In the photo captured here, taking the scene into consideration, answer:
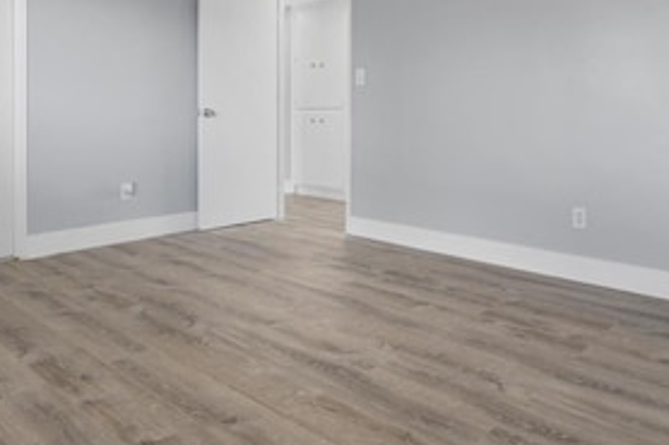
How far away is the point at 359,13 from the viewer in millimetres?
4574

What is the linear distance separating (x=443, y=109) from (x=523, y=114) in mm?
566

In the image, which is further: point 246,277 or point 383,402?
point 246,277

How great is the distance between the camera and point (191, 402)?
7.15ft

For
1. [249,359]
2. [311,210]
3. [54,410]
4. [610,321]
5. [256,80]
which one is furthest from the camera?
[311,210]

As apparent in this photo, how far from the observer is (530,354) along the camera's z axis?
2725mm

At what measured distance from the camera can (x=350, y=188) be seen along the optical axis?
16.1ft

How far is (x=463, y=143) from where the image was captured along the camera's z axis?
4188 mm

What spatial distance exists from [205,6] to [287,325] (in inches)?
114

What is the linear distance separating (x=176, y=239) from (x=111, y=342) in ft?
6.51

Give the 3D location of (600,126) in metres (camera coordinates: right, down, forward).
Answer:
(1.52, -0.59, 3.61)

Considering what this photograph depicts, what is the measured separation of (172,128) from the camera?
4.62 m

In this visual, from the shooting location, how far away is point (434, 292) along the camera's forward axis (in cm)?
352

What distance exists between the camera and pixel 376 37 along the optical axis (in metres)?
4.51

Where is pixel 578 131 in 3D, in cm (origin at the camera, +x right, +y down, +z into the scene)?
(143, -58, 370)

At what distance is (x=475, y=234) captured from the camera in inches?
167

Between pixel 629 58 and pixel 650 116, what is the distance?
340mm

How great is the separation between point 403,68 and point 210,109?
158 cm

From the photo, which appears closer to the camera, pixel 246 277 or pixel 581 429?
pixel 581 429

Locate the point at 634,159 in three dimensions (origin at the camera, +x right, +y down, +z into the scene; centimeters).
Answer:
(164, -39, 353)

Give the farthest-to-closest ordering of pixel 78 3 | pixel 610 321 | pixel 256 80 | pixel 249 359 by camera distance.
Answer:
pixel 256 80, pixel 78 3, pixel 610 321, pixel 249 359

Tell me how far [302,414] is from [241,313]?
3.28ft

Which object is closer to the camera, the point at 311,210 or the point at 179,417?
the point at 179,417
